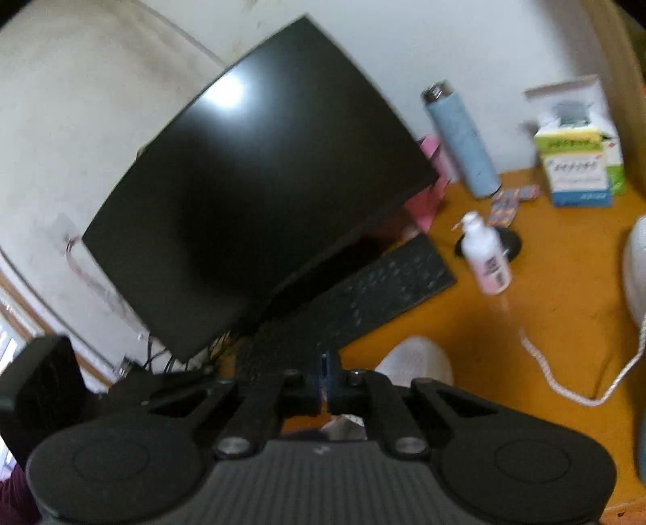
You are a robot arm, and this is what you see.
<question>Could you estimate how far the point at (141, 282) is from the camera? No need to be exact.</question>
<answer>465 millimetres.</answer>
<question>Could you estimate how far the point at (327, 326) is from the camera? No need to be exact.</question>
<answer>484 millimetres.</answer>
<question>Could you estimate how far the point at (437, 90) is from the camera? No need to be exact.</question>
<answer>385 millimetres.</answer>
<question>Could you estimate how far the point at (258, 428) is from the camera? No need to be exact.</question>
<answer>64 millimetres.</answer>
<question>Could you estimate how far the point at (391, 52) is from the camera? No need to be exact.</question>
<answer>434 millimetres.</answer>
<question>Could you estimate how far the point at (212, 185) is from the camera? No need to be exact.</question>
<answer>405 millimetres.</answer>
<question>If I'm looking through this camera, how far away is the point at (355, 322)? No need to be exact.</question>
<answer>453 millimetres.</answer>
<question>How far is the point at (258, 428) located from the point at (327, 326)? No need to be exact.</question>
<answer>422 millimetres.</answer>
